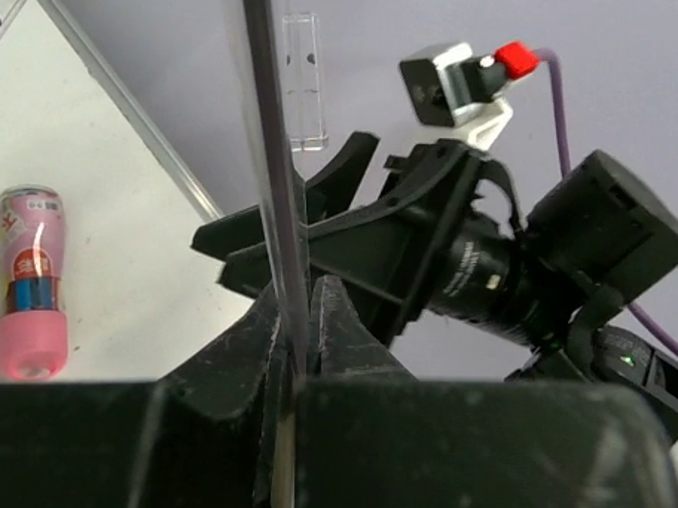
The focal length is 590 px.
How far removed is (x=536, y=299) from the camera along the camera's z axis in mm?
303

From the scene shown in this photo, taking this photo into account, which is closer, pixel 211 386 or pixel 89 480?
pixel 89 480

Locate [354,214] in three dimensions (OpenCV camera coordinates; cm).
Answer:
(0.7, -1.8, 25.9)

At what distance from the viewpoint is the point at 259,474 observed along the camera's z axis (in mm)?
75

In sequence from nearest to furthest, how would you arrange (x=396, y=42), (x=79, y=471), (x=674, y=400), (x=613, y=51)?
(x=79, y=471)
(x=674, y=400)
(x=613, y=51)
(x=396, y=42)

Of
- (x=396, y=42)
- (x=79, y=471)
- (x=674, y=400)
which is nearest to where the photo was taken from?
(x=79, y=471)

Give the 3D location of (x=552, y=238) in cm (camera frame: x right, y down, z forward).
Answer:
(10.0, -0.7, 27.5)

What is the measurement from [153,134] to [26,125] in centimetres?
14.5

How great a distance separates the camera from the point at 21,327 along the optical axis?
371 millimetres

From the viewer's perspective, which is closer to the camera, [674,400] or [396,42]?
[674,400]

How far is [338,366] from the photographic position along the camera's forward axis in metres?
0.087

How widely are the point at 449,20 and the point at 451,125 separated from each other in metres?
0.229

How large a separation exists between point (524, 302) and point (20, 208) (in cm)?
33.6

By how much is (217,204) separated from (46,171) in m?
0.207

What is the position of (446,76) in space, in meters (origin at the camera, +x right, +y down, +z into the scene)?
(0.055, -0.090, 0.292)

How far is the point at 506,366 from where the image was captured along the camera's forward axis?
0.629 metres

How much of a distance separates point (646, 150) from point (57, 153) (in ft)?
1.621

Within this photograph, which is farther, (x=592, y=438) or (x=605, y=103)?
(x=605, y=103)

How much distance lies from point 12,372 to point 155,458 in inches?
15.36

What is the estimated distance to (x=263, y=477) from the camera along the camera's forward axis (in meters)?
0.078

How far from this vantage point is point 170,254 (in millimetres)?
535

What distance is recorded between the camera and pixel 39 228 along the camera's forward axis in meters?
0.401

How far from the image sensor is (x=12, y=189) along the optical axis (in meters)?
0.407
